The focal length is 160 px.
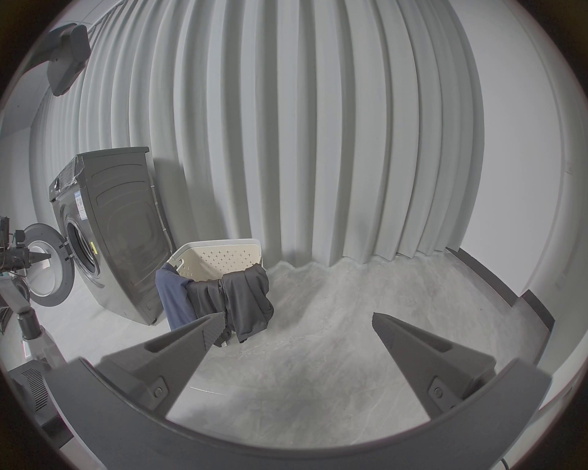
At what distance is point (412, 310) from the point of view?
26.52 inches

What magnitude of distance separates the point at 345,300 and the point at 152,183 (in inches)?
47.34

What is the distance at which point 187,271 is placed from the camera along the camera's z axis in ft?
2.068

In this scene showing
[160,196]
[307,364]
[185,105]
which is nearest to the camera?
[307,364]

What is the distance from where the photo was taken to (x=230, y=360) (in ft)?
1.655

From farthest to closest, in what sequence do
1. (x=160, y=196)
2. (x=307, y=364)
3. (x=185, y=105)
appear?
(x=160, y=196) → (x=185, y=105) → (x=307, y=364)

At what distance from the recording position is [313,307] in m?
0.762

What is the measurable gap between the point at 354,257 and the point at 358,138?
0.756m

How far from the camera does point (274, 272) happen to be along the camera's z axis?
3.368 ft

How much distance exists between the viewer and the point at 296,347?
57.0 cm

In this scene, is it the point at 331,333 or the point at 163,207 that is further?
the point at 163,207

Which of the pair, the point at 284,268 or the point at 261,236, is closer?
the point at 261,236

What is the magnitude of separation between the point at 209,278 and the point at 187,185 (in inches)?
20.38

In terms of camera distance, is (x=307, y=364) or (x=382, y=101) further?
(x=382, y=101)

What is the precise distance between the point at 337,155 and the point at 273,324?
0.877 meters

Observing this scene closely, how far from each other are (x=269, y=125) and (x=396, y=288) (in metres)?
1.152

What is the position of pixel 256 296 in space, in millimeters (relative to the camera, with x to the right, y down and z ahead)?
(-120, 193, 475)

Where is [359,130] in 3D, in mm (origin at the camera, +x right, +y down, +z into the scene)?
(361, -578, 743)

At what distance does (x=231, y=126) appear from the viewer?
67.8 cm

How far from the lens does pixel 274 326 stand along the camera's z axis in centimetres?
66.3

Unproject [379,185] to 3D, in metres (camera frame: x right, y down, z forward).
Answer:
(0.474, -0.278, 0.799)

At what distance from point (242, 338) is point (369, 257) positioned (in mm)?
931

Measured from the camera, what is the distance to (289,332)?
2.091 ft
